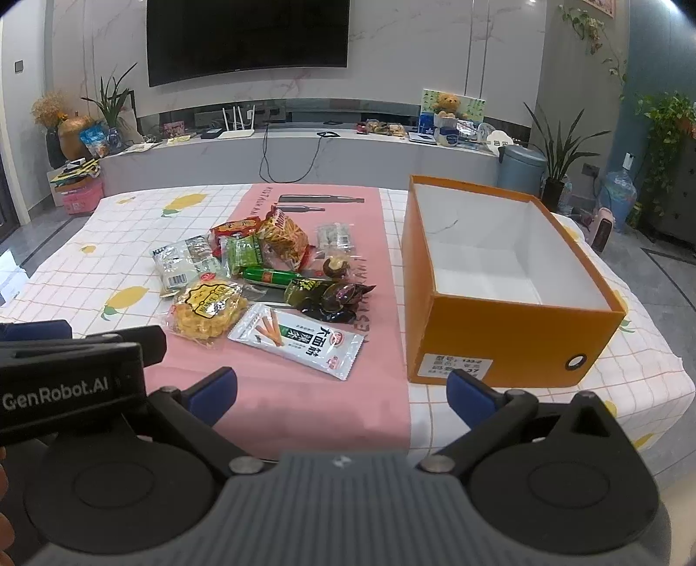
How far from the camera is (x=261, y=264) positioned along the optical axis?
43.6 centimetres

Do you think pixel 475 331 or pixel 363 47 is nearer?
pixel 475 331

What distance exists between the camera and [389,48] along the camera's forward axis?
1.411m

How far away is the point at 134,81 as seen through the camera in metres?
1.459

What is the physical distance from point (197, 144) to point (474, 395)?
1.889m

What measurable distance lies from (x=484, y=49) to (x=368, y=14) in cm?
69.1

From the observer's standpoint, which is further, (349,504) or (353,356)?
(353,356)

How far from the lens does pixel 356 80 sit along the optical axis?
1.550 m

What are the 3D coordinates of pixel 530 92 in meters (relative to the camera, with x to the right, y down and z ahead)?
(1.146, -1.234, 1.481)

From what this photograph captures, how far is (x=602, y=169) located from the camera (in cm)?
169.9

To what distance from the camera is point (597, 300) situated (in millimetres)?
279

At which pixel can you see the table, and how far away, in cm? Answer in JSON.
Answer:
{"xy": [435, 409], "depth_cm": 29.1}

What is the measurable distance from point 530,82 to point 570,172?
2.358 feet

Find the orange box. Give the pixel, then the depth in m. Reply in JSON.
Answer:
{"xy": [500, 335], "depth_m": 0.261}

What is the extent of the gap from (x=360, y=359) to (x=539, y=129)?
2008 millimetres

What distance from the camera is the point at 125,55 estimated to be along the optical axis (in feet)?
4.316

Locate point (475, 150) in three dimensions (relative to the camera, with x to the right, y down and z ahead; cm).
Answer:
(71.3, -77.7, 155.6)

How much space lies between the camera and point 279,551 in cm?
3.7

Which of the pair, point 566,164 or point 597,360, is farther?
point 566,164
